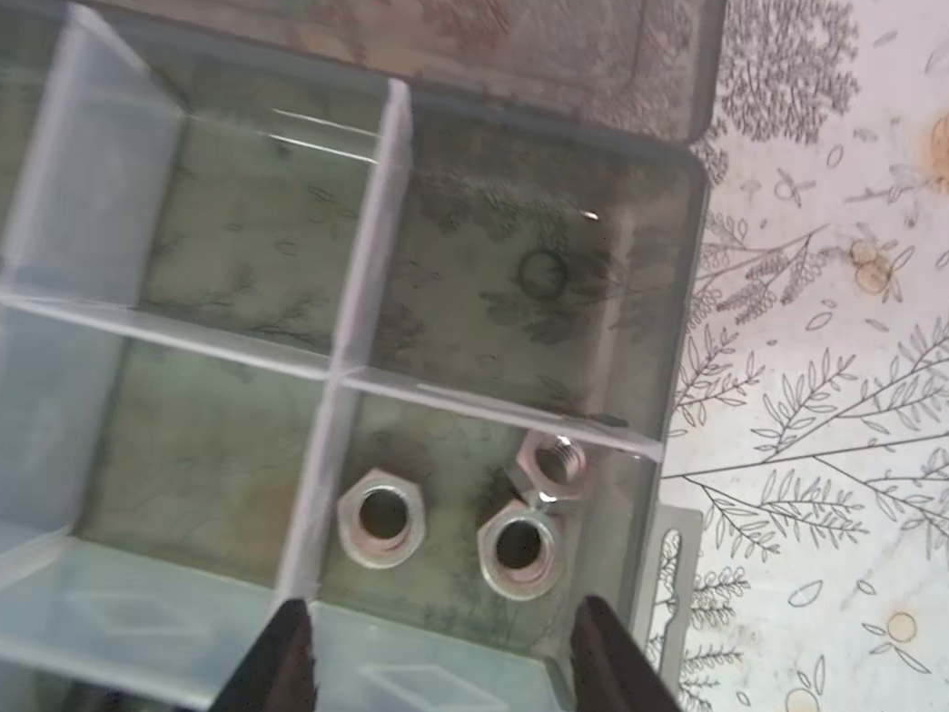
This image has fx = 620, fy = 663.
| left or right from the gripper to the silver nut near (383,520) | left |
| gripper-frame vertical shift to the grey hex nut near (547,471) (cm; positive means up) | -3.7 |
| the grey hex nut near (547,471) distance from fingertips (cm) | 8.9 |
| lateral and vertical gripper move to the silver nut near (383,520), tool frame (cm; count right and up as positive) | [-1.6, -5.1] |
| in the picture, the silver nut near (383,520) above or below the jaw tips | above |
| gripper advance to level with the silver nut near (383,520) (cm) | 7.2 |
